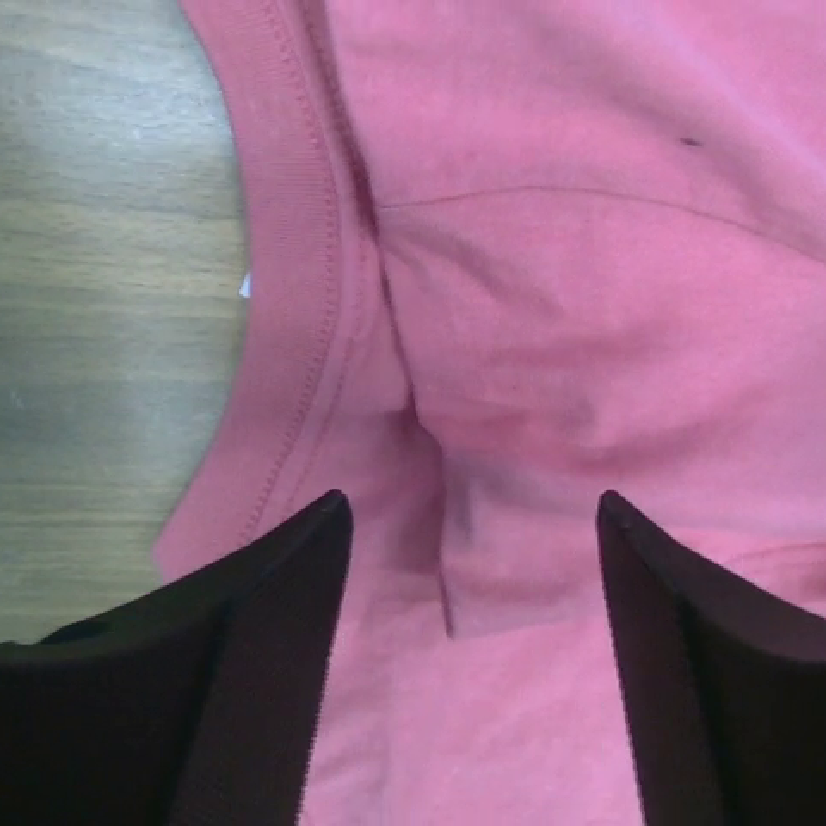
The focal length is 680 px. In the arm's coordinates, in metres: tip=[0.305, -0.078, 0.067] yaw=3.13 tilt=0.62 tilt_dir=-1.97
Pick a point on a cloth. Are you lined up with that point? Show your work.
Cloth: pixel (702, 258)
Going straight down, the gripper lands at: (430, 432)
Offset right in the image ≈ 0.083 m
Offset up in the image ≈ 0.049 m
Image right, in the arm's axes = (cos(yaw), sin(yaw)) = (cos(3.13), sin(3.13)) = (-1.000, 0.012)
Image up, in the arm's axes = (-sin(yaw), cos(yaw)) = (-0.012, -1.000)
Move = offset right × image right + offset up × image up = 0.083 × (-1.000, 0.012) + 0.049 × (-0.012, -1.000) = (-0.084, -0.048) m
Goal = tip + move = (0.305, -0.078) + (-0.084, -0.048) = (0.221, -0.126) m
Distance to move = √((-0.084)² + (-0.048)²) = 0.097 m
Lined up (within 0.02 m)? 0.097 ≥ 0.02, so no
